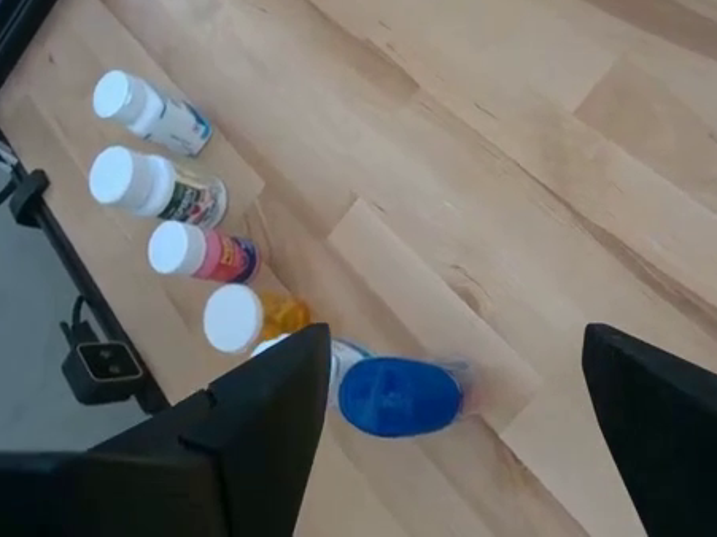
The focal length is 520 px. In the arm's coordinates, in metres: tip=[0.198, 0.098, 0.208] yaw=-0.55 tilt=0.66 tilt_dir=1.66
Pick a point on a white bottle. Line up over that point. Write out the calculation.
White bottle: pixel (161, 118)
Going straight down, the gripper lands at: (589, 338)
Gap right in the picture ≈ -0.318 m
Gap up in the picture ≈ 0.174 m
Picture right, in the arm's axes = (cos(yaw), sin(yaw)) = (cos(-0.55), sin(-0.55)) = (0.853, -0.523)
Picture up, in the arm's axes = (-sin(yaw), cos(yaw)) = (0.523, 0.853)
Move = gap right · picture right + gap up · picture up = -0.318 · (0.853, -0.523) + 0.174 · (0.523, 0.853) = (-0.180, 0.315) m
New position = tip + move = (0.198, 0.098) + (-0.180, 0.315) = (0.018, 0.413) m
Distance to move = √((-0.180)² + 0.315²) = 0.363 m
Lined up to begin with (within 0.02 m)? 0.363 ≥ 0.02, so no
